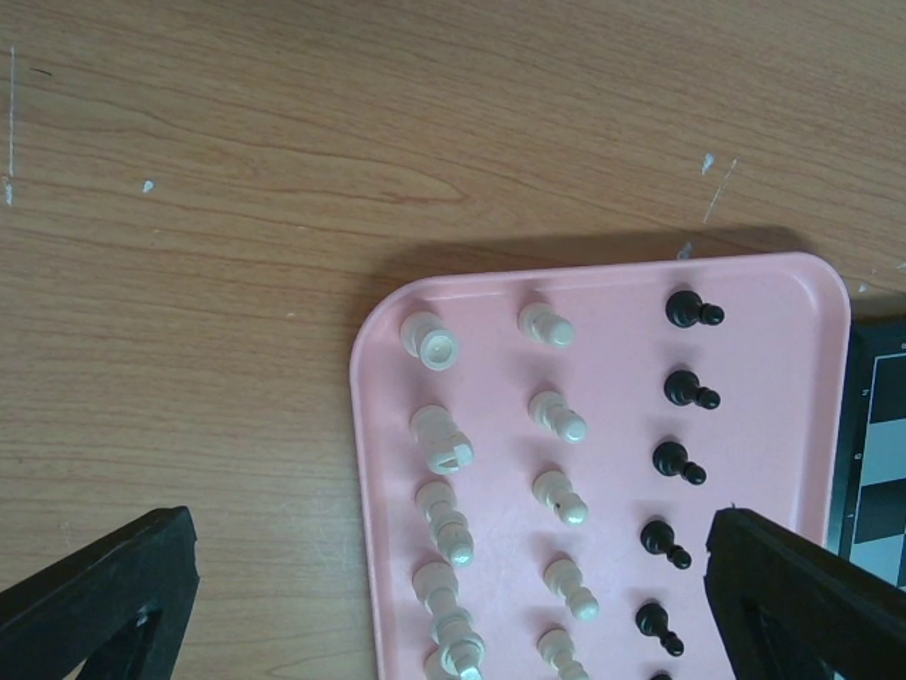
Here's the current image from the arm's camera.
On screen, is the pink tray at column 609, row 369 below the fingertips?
no
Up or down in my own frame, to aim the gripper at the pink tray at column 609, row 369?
down
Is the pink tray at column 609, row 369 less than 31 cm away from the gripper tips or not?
yes
